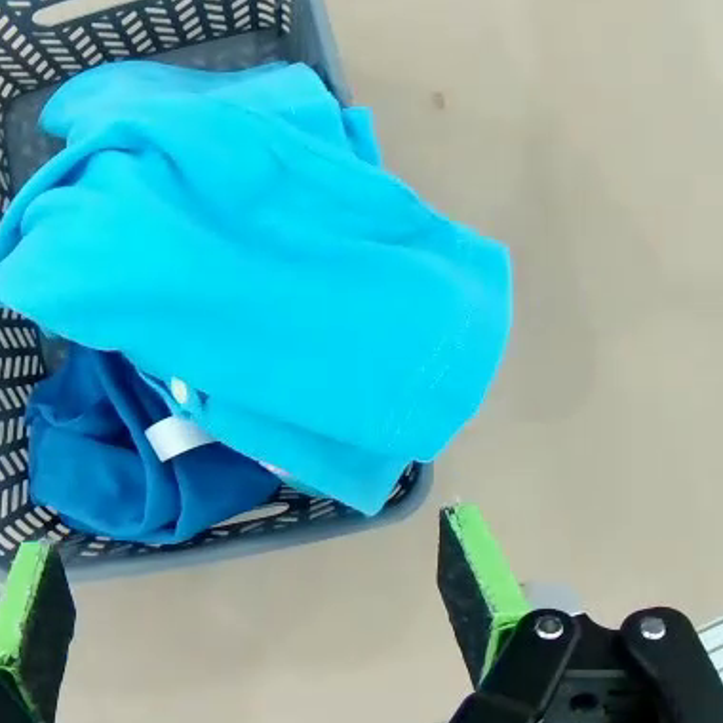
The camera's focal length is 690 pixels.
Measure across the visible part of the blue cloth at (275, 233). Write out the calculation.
Actual span ≈ 14.6 cm
Opposite edges: (169, 404), (354, 108)
Span in pixels = √((354 − 169)² + (404 − 108)²) = 349 px
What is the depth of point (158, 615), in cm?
42.9
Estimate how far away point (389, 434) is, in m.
0.249
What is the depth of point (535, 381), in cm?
41.2
